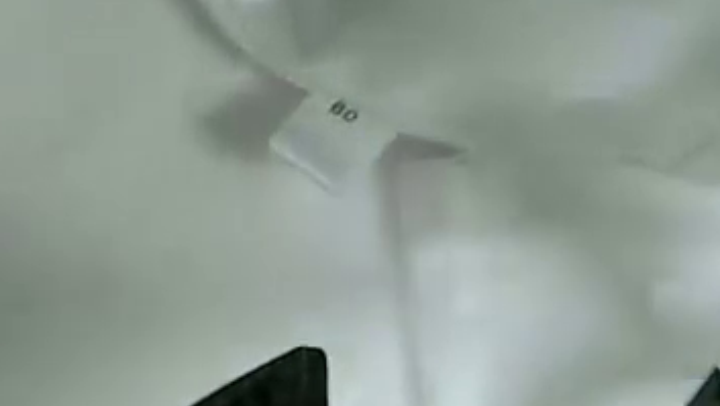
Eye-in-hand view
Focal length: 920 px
estimated width of the small white label located at (333,139) ... 16 mm
distance from camera to the shirt located at (686,166) ... 160 mm
